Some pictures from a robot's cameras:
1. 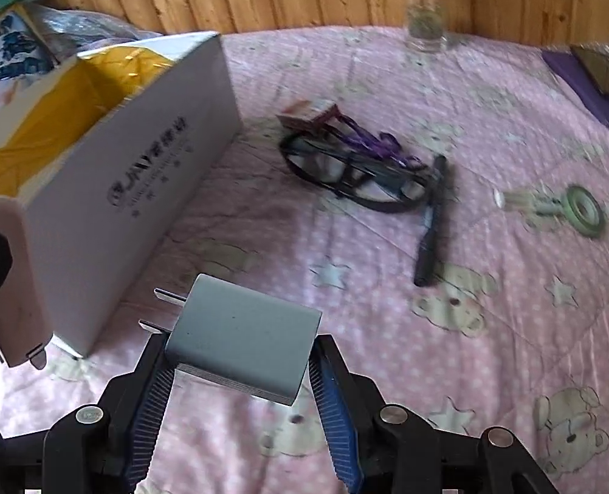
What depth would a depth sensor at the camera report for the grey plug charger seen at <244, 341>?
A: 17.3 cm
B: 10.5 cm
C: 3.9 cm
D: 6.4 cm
B
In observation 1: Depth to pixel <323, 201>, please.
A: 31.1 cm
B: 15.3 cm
A
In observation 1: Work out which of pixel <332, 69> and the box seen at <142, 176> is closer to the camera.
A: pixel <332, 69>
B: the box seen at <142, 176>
B
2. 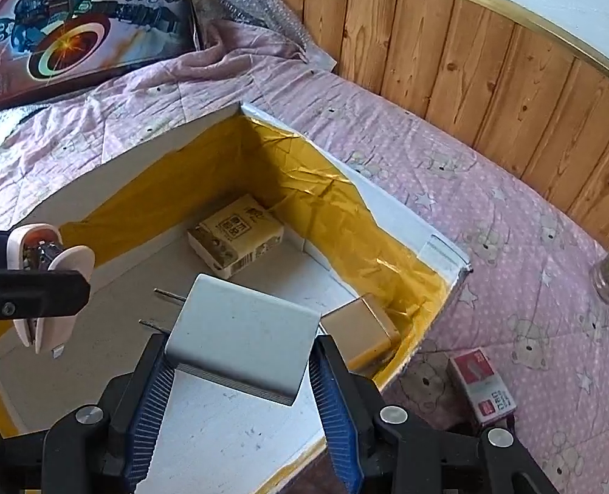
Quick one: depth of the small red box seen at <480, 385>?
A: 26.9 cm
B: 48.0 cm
A
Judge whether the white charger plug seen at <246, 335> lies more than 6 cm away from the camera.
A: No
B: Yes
B
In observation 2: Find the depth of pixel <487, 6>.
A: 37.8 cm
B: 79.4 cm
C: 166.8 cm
A
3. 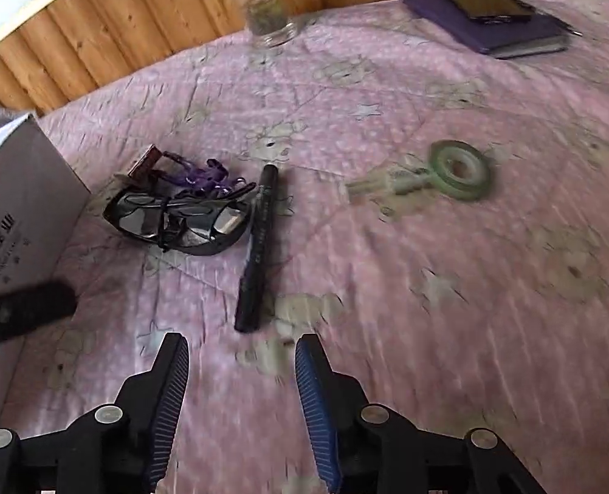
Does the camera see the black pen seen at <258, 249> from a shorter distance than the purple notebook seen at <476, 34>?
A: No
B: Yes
B
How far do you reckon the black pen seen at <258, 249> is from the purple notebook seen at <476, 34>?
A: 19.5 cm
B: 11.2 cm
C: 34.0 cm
C
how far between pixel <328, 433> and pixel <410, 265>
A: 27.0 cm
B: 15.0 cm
B
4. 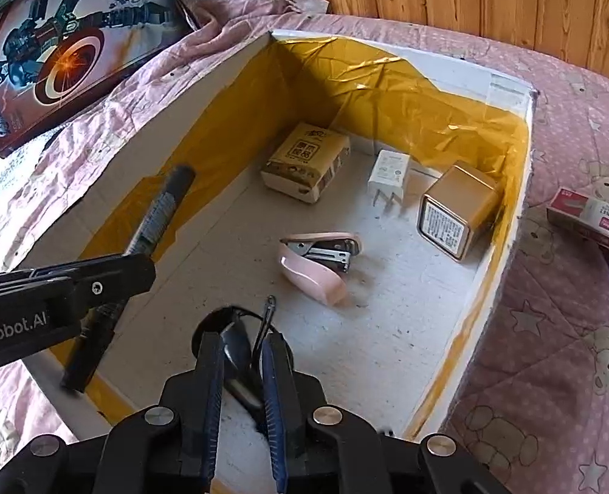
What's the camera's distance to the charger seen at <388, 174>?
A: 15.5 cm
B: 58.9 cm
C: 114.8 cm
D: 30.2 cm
D
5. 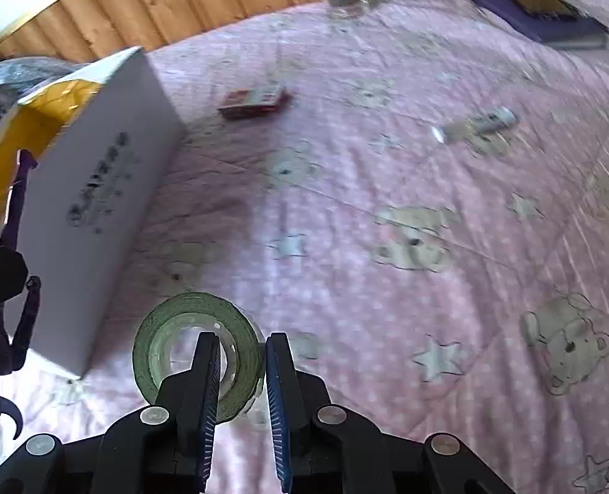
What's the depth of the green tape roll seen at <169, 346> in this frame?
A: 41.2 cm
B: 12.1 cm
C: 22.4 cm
B
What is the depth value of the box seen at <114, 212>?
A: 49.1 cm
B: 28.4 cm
B
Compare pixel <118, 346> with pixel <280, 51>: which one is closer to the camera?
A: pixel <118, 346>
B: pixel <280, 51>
A
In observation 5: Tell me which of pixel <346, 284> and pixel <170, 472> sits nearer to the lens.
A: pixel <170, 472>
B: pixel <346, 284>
A
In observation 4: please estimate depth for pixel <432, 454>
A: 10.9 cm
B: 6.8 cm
B
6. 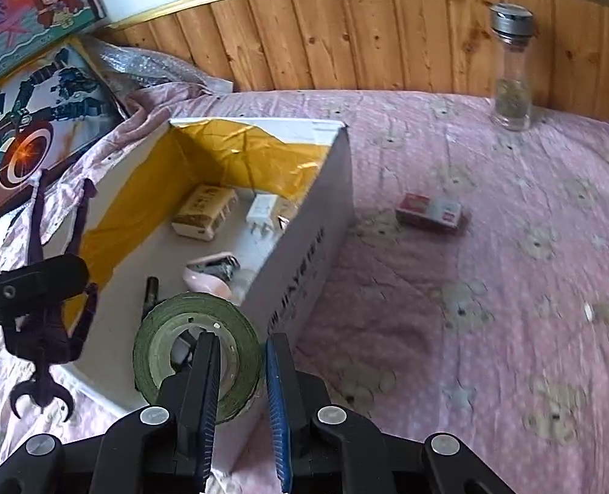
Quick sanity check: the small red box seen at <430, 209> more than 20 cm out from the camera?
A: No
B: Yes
B
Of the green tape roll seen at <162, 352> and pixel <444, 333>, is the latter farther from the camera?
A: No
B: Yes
B
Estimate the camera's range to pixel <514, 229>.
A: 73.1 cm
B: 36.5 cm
B
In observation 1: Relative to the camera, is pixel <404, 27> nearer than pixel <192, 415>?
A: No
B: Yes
A
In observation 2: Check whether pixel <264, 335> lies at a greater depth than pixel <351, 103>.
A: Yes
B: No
B
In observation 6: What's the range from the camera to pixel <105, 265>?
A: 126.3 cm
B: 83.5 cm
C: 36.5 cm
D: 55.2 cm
C
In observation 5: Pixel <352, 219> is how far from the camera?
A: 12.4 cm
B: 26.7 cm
B
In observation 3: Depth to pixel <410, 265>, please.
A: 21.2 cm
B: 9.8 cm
A
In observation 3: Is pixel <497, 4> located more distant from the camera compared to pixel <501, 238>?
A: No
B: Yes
B
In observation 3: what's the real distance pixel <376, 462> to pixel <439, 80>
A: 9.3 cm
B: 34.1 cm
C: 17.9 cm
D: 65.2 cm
B
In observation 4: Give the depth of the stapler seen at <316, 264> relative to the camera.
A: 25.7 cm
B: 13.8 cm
A
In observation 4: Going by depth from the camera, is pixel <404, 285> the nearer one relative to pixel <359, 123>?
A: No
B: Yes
B
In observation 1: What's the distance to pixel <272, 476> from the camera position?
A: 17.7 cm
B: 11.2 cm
A
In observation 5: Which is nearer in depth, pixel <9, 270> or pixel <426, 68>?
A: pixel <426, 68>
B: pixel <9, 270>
B
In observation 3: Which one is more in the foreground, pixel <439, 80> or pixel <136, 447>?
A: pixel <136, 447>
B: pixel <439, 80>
A
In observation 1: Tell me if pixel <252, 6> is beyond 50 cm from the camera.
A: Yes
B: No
A
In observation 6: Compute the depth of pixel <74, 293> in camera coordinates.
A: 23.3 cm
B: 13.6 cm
B
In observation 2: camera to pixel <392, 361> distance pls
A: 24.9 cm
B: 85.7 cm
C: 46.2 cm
A
